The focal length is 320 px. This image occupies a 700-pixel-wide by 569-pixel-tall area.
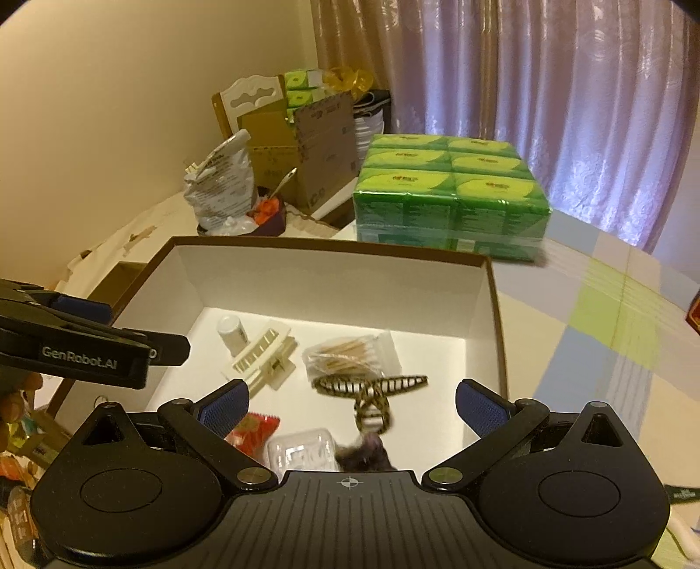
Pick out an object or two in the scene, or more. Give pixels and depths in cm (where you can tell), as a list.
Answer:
- clear plastic case [302, 451]
- striped hair clip [372, 390]: 29.8 cm

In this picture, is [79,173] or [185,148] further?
[185,148]

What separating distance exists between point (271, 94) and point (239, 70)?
357 millimetres

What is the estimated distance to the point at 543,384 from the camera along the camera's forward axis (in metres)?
0.289

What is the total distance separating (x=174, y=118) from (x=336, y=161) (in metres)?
0.818

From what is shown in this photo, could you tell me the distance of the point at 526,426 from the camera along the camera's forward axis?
73 mm

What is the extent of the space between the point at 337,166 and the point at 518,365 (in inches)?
44.03

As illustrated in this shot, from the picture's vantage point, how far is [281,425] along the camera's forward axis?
292mm

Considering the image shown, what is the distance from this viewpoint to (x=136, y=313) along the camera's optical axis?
288 mm

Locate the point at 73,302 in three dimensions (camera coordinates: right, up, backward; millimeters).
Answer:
(-201, 1, -178)

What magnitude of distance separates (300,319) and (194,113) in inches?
56.97

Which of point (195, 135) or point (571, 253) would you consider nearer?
point (571, 253)

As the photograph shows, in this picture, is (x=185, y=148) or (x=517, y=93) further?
(x=185, y=148)

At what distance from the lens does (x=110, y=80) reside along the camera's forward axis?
2.790ft

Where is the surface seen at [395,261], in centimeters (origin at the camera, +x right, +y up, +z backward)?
(4.3, 3.7, -28.8)

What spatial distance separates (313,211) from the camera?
1.162 meters

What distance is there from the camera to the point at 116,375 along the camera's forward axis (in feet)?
0.349

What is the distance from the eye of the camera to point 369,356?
31.2cm
